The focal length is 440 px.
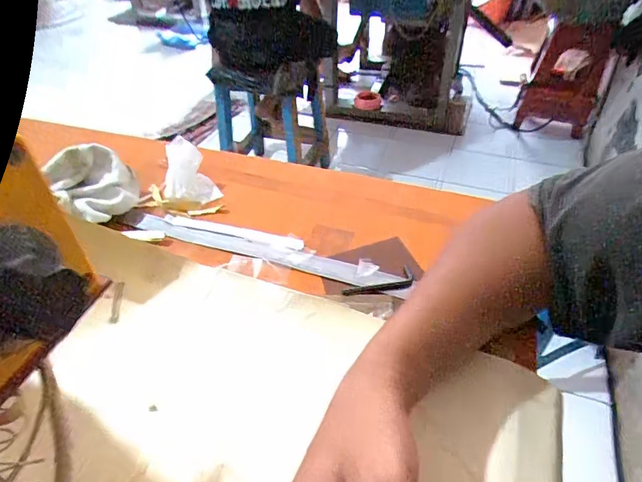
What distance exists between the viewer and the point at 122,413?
1.120 ft

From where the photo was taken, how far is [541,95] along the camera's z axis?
2265mm

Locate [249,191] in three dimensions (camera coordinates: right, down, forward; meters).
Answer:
(-0.090, -0.062, 0.549)

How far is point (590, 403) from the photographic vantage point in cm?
117.0

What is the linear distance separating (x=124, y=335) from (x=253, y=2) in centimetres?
125.6

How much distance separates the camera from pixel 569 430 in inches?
45.28

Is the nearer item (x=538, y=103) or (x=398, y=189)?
(x=398, y=189)

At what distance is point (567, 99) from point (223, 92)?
1.800 meters

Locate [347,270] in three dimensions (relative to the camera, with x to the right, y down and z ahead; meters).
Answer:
(0.026, 0.030, 0.445)

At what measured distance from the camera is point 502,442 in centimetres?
30.8

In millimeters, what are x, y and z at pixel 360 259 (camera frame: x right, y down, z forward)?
(40, 19, 452)

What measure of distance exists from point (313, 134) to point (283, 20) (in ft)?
2.018

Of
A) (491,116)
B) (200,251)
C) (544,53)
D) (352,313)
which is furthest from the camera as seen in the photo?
(491,116)

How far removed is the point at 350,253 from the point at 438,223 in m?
0.119

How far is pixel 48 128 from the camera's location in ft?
2.241

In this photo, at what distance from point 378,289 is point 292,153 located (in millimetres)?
1862

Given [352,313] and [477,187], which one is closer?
[352,313]

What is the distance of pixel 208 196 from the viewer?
54.8 centimetres

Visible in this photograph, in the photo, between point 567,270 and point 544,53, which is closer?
point 567,270

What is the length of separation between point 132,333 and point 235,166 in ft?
0.914

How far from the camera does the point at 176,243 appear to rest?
48.8cm

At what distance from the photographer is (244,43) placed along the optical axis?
1541 mm

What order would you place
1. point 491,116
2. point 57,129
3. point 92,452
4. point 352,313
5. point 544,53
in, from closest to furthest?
point 92,452
point 352,313
point 57,129
point 544,53
point 491,116
